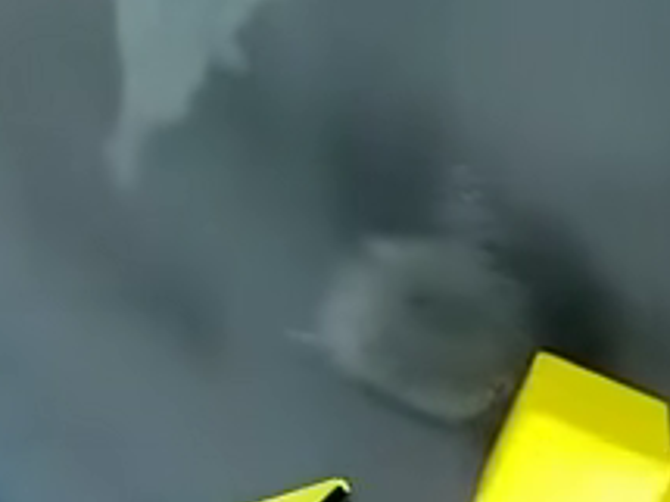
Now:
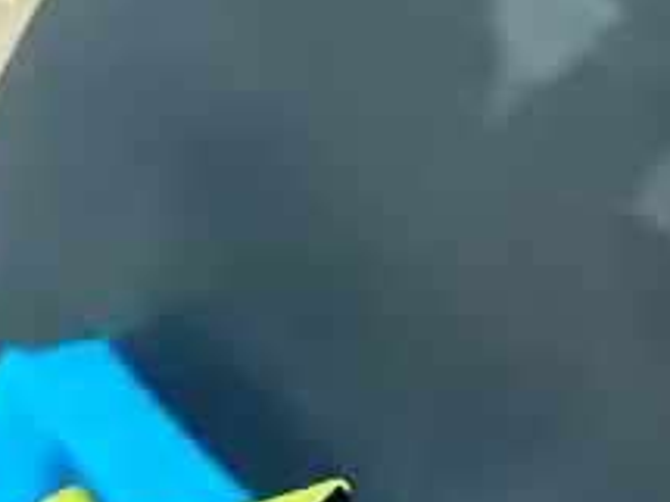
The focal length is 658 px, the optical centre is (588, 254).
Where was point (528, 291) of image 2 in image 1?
[200, 439]
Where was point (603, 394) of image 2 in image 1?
out of view
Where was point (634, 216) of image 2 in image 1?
[323, 349]
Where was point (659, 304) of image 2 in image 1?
[375, 482]
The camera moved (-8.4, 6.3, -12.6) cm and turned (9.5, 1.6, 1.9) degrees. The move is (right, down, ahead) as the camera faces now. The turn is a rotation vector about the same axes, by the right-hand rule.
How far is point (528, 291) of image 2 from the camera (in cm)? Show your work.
Same point in image 1: (200, 439)
Lens distortion: too large to triangulate
Depth by eye ≈ 26.5 cm
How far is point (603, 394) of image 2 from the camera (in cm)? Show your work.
Same point in image 1: out of view, so can't triangulate
Depth by eye ≈ 26.6 cm
